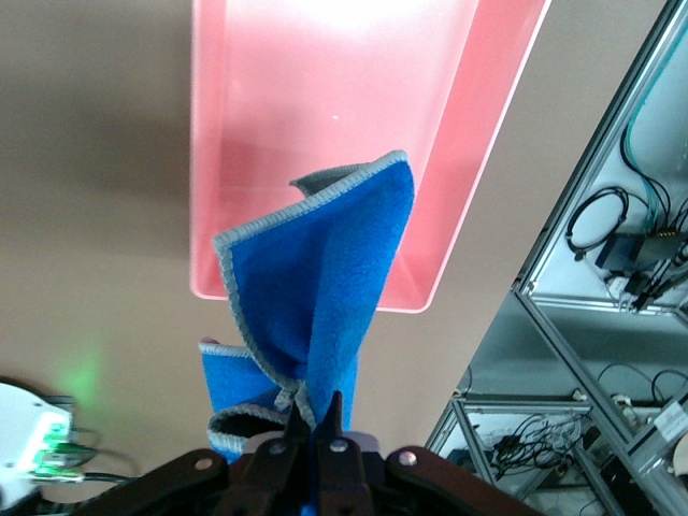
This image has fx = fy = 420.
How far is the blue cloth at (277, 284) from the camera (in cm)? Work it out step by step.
Real size ≈ 5.5 cm
Opposite edges: (222, 278), (378, 297)
Apparent size = √((378 - 222)² + (297 - 278)²) = 157 px
Depth = focal length × real size / apparent size = 420 × 5.5 / 157 = 14.7 cm
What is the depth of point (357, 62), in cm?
39.1
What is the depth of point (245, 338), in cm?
14.9
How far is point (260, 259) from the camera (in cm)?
14.2
